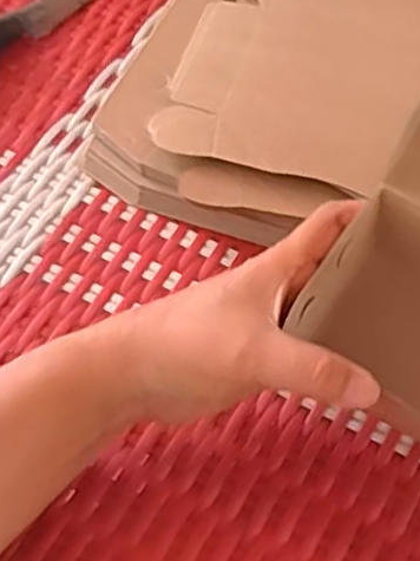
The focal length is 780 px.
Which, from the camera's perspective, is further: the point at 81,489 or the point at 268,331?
the point at 81,489

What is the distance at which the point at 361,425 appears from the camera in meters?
0.388

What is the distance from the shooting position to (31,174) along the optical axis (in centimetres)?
47.3

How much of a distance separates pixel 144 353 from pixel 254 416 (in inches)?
3.58

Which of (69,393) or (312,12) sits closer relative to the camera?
(69,393)

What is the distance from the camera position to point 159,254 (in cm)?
44.3

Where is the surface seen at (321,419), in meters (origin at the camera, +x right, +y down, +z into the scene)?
(0.056, 0.070, 0.390)

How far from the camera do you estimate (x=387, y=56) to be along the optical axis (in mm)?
477

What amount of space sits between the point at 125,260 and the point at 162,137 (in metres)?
0.073

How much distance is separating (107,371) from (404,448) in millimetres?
156

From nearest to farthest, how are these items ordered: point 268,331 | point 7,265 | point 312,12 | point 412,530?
point 268,331 < point 412,530 < point 7,265 < point 312,12

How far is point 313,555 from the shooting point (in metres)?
0.353

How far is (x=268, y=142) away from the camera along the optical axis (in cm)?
43.7

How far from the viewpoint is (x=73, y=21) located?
0.541m

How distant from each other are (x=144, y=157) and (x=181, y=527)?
209 mm

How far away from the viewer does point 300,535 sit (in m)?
0.358

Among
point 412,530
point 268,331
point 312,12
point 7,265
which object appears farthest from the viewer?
point 312,12

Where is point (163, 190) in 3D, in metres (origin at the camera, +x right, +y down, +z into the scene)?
(-0.027, -0.051, 0.453)

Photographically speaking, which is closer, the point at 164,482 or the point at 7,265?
the point at 164,482

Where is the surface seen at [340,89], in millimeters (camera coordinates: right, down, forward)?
(77, -113, 464)

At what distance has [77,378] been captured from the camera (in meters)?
0.327

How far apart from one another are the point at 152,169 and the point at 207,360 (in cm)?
17.2

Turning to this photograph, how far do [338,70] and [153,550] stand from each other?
293 millimetres
